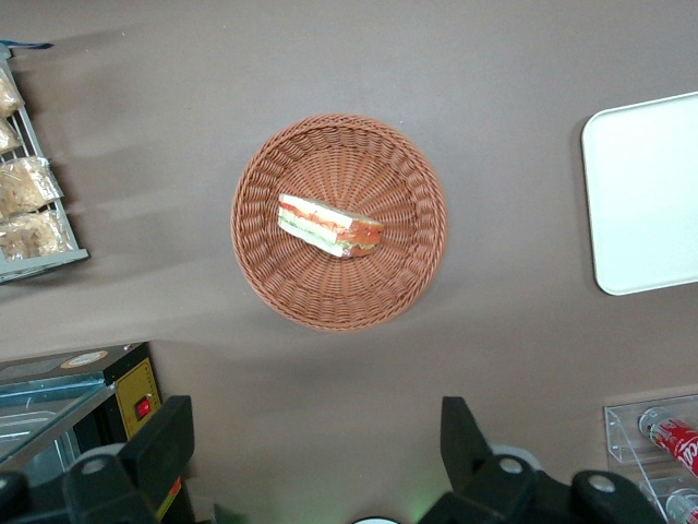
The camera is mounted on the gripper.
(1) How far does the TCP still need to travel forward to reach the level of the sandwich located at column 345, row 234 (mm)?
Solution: Around 348 mm.
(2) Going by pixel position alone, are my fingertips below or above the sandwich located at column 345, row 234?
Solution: Below.
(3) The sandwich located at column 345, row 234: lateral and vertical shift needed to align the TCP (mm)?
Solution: Right by 6 mm, up by 35 mm.
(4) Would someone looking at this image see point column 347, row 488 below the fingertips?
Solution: Yes.
